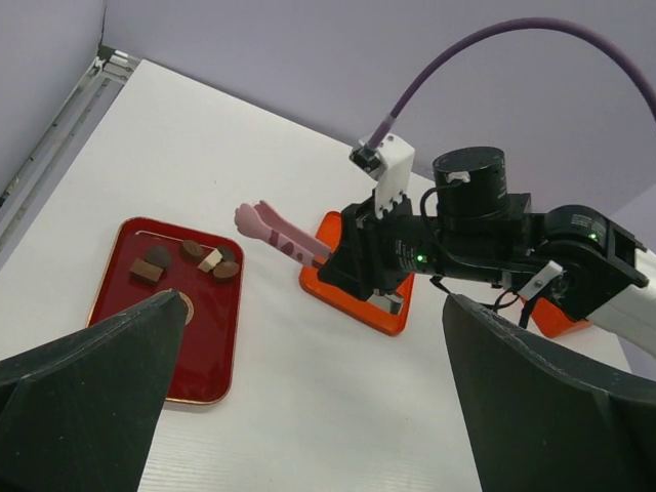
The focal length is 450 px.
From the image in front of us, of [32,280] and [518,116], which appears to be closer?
[32,280]

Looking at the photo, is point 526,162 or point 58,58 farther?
point 526,162

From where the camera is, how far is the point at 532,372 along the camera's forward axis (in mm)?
85

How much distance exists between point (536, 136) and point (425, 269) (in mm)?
679

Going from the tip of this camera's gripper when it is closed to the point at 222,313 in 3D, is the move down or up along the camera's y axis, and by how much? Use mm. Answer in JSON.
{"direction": "down", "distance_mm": 70}

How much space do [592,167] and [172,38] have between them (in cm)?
92.0

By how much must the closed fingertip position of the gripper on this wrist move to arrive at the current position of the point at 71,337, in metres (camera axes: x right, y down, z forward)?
(-0.054, 0.003, -0.050)

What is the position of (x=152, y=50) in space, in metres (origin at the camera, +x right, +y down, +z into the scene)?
(-0.323, -0.358, 0.815)

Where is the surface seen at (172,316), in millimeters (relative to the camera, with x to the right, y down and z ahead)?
(-49, 22, 139)

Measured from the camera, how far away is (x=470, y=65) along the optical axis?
0.821m

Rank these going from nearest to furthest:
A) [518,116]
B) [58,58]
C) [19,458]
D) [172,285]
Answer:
[19,458]
[172,285]
[58,58]
[518,116]

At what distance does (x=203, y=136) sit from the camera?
771mm

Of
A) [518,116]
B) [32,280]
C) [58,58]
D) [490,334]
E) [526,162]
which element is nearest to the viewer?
[490,334]

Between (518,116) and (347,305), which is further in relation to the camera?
(518,116)

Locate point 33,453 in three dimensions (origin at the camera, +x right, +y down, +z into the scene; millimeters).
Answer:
(-50, 35, 74)

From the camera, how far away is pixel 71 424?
3.33 inches

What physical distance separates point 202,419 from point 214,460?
1.81 inches

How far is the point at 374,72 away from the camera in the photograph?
2.750ft

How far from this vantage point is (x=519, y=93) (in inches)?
33.95

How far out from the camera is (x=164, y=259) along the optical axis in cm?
57.7

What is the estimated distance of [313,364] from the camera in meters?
0.599

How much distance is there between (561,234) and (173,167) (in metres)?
0.566

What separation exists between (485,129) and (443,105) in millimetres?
114

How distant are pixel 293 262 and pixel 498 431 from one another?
23.48 inches

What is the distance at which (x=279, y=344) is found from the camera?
1.951 feet

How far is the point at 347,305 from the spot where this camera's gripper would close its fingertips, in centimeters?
53.7

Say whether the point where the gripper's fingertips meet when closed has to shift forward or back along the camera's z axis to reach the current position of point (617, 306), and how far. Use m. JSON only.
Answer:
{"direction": "forward", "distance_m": 0.180}
